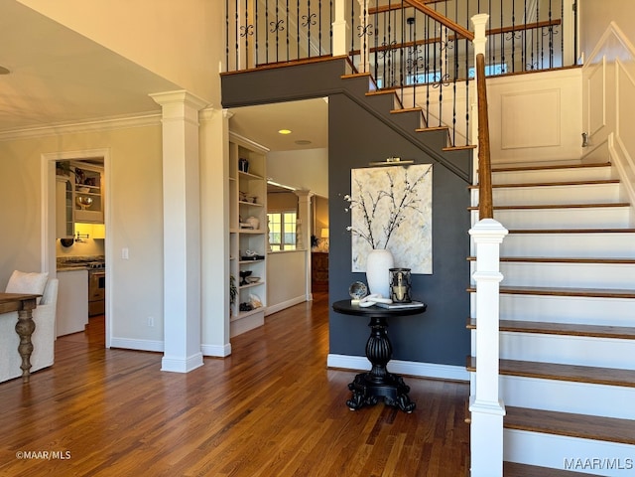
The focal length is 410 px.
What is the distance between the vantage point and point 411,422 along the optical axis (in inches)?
108

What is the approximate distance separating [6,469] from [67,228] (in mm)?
5296

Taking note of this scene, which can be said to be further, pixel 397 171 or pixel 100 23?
pixel 397 171

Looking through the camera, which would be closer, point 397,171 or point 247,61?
point 397,171

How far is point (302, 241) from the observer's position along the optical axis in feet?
27.5

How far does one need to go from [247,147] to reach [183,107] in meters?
1.80

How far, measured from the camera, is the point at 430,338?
11.8 feet

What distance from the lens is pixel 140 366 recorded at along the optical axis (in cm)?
402

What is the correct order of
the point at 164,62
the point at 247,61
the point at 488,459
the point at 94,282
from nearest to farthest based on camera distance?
the point at 488,459 → the point at 164,62 → the point at 247,61 → the point at 94,282

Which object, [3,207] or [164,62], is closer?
[164,62]

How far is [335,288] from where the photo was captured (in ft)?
12.7

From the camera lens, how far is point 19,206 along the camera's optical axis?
16.9 ft

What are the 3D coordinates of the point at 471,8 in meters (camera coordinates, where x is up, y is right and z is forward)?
(3.88, 2.60, 6.93)

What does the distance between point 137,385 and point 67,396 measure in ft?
1.66

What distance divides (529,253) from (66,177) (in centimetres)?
671

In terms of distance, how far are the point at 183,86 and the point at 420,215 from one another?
242 cm

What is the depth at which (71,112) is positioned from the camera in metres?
4.43

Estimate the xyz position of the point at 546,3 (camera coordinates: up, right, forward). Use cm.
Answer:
(360, 351, 630)

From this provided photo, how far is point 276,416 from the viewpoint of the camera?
286 centimetres

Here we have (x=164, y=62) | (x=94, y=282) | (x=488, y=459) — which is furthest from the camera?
(x=94, y=282)

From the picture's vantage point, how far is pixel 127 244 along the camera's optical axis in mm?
4664

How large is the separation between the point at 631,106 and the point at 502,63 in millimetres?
2166

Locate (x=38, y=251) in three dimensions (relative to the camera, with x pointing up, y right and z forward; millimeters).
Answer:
(-164, -3418, 5023)
